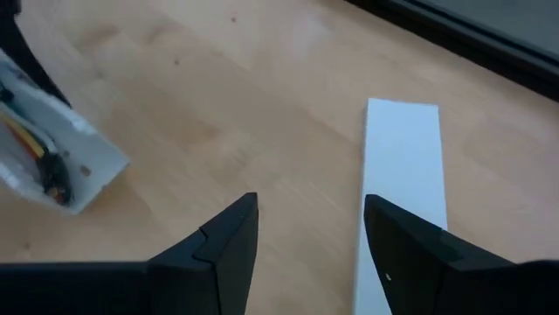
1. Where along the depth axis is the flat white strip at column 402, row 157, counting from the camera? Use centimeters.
Depth: 18.3 centimeters.
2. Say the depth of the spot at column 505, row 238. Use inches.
About 6.2 inches.
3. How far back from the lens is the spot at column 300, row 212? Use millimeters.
181 millimeters.
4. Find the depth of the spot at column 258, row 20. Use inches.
It's roughly 11.7 inches from the lens.
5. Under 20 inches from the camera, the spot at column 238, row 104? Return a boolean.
true
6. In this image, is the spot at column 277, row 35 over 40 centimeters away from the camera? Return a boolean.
false
